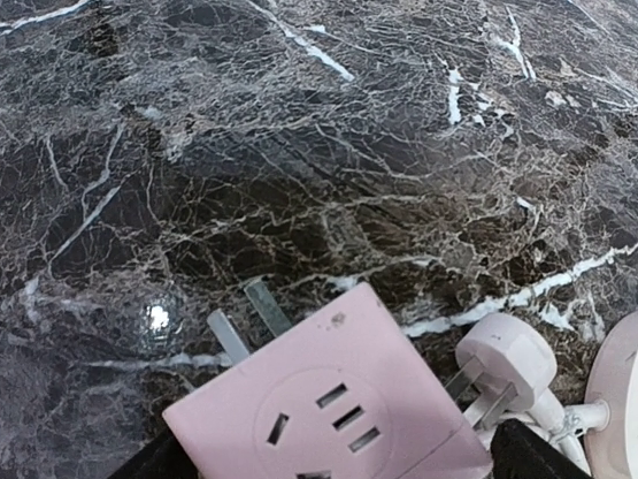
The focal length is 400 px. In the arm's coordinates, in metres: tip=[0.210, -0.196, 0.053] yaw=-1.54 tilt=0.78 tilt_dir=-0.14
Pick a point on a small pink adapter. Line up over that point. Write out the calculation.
Small pink adapter: pixel (333, 420)
Where the gripper would land: (350, 448)
Gap right in the picture ~ -0.007 m
Gap up in the picture ~ 0.009 m
Picture right, in the arm's axes = (cos(yaw), sin(yaw)) = (cos(-1.54), sin(-1.54)) = (0.031, -1.000)
Picture up, in the arm's axes = (-sin(yaw), cos(yaw)) = (1.000, 0.031)
Move = gap right * picture right + gap up * picture up = -0.007 * (0.031, -1.000) + 0.009 * (1.000, 0.031) = (0.009, 0.007) m
Goal = tip + move = (0.210, -0.196) + (0.009, 0.007) = (0.219, -0.189) m
Distance to move = sqrt(0.009**2 + 0.007**2) = 0.011 m
Lined up before the move (within 0.02 m)? 0.011 < 0.02, so yes
